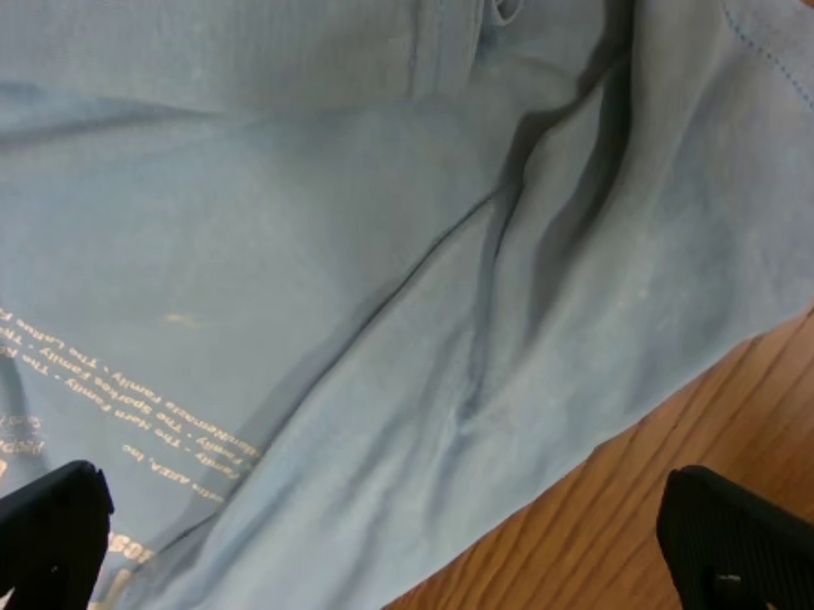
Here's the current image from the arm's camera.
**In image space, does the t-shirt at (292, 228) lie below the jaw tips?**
no

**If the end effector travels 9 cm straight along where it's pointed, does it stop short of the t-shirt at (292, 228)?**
yes

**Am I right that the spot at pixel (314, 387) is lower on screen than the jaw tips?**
no

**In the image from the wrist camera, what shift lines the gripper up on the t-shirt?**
3.3 cm left; 0.0 cm up

